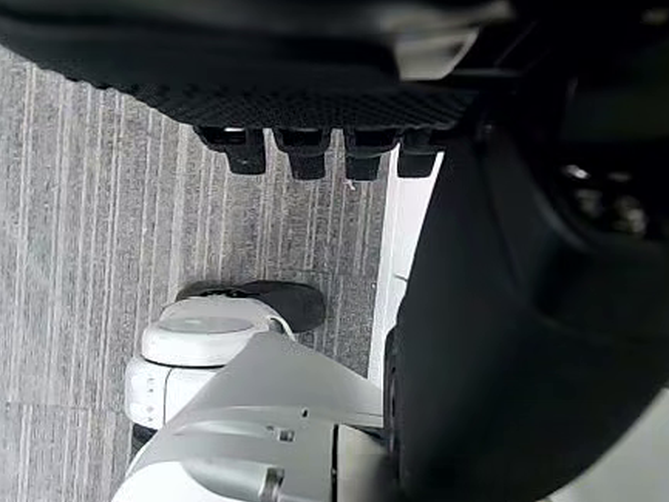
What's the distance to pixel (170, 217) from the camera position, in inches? Close to 23.9 inches.
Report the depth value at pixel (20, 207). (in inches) That's 23.6 inches.
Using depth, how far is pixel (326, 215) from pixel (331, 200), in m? About 0.021 metres, straight-line.
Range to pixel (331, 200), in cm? 61.1 centimetres from the camera.
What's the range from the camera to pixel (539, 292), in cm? The depth is 5.1 centimetres.
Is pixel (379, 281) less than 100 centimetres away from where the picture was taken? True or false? true
